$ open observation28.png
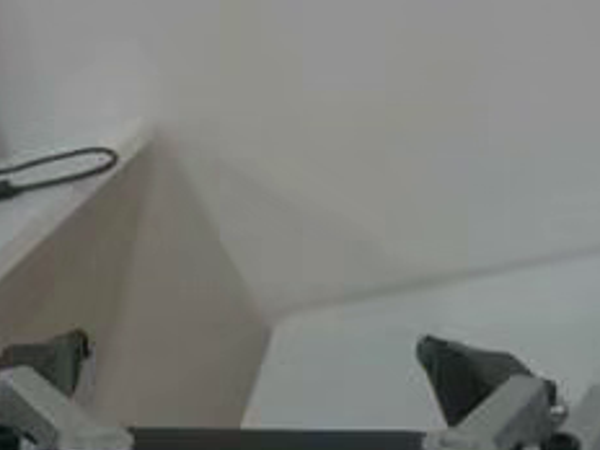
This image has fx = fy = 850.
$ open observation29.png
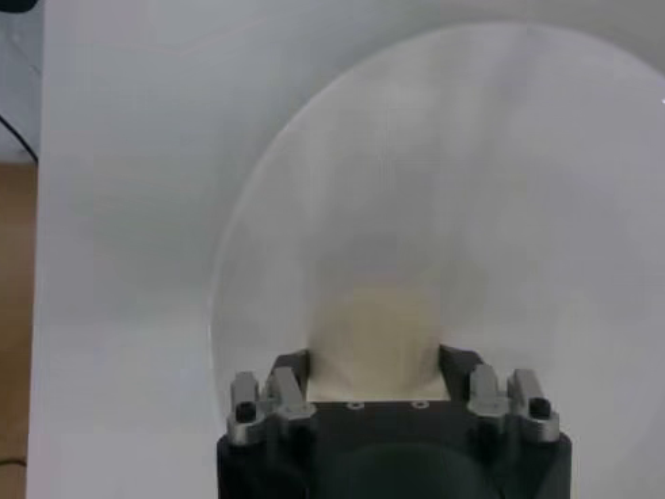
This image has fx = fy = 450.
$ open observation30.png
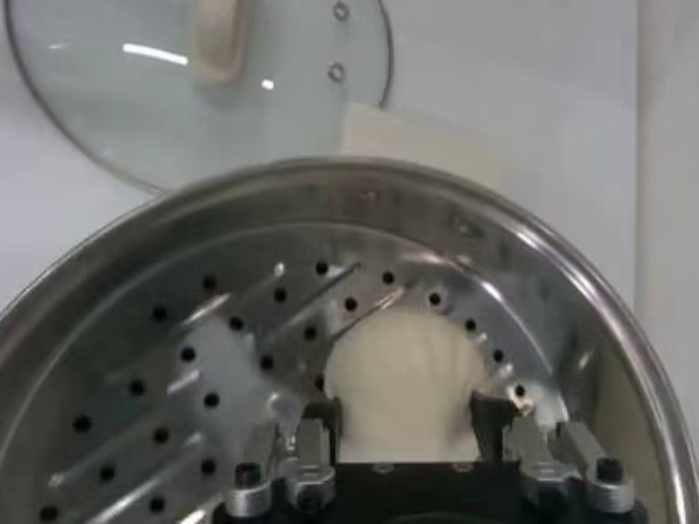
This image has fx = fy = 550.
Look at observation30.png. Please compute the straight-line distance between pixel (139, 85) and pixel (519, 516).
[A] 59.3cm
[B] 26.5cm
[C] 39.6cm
[C]
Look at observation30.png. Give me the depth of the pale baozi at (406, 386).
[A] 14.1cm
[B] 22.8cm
[B]
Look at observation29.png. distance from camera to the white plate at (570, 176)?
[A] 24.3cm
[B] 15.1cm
[A]
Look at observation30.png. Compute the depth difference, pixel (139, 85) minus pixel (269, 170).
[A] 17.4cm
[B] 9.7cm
[A]
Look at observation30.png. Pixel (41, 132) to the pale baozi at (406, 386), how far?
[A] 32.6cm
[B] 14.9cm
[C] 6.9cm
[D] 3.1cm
[A]
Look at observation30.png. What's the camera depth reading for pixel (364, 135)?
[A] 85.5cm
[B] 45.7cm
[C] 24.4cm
[B]
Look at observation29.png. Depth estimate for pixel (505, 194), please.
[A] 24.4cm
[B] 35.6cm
[A]
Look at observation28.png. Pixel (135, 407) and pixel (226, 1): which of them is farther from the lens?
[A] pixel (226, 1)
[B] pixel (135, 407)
[B]
